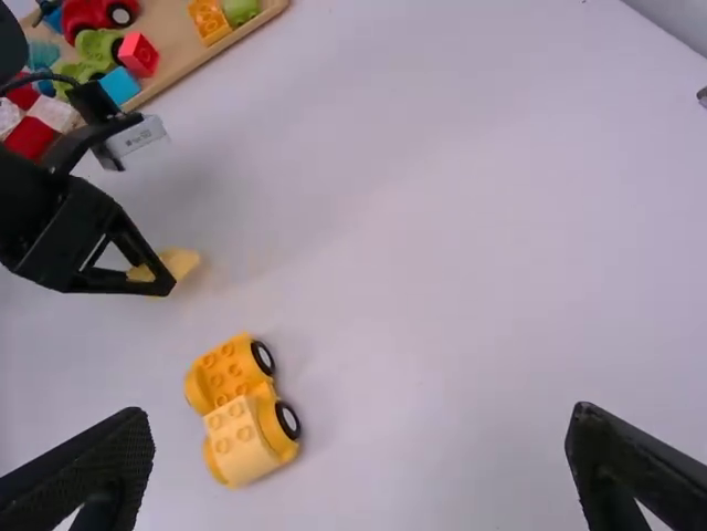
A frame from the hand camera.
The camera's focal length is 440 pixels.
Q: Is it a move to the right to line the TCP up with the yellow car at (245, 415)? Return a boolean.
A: False
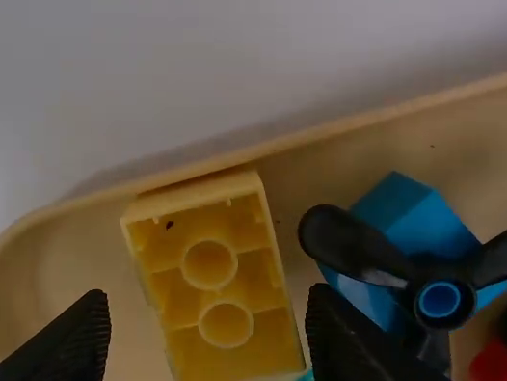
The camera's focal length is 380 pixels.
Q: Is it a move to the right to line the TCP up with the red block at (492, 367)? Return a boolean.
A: True
